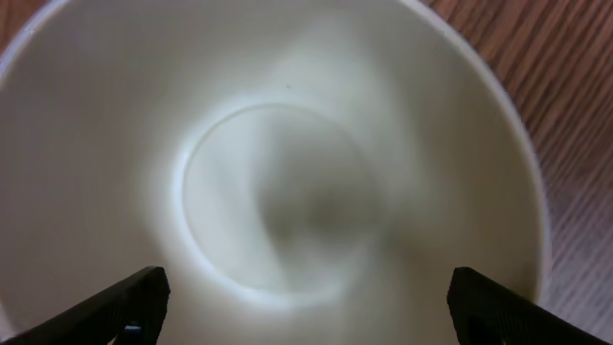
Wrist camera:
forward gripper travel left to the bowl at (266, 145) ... 2.6 in
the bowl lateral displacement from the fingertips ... left: 0.7 in
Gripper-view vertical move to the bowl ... up
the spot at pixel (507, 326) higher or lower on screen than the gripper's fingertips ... lower
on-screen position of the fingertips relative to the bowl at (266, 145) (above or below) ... below
